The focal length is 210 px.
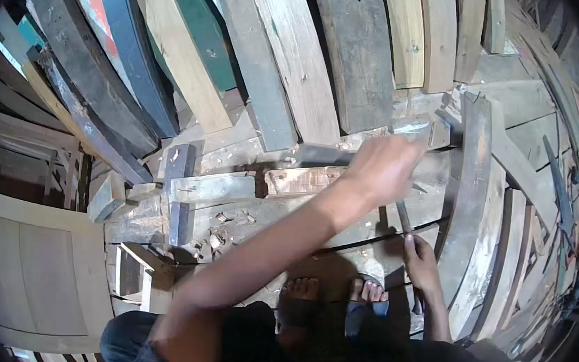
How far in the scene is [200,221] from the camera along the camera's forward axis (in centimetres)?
64.7

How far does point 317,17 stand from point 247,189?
1.481ft

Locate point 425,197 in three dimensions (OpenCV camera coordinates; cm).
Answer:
(36.9, 4.5, 49.5)

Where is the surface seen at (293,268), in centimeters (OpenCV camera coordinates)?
(1.1, 23.4, 53.9)

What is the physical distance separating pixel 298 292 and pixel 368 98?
1.681ft

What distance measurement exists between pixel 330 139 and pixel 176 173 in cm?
49.8

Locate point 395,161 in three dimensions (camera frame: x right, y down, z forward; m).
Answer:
(0.133, -0.024, 0.243)

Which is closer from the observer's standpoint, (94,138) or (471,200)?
(471,200)

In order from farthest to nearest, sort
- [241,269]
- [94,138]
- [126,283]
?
1. [126,283]
2. [94,138]
3. [241,269]

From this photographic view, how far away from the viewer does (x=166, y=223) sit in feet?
2.250

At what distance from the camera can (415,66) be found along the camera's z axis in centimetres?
46.9

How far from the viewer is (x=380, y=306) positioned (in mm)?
443

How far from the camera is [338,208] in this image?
0.243 metres

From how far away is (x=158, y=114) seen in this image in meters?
0.620

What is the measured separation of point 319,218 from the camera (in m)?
0.241

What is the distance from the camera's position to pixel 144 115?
1.942 feet

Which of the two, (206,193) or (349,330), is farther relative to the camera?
(206,193)

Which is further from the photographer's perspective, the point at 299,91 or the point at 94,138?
the point at 94,138

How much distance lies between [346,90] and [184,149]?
525 millimetres

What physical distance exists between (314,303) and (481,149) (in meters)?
0.609

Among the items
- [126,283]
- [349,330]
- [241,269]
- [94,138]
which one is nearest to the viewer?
[241,269]

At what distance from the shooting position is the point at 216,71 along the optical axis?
2.055 ft

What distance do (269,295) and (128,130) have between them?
710mm
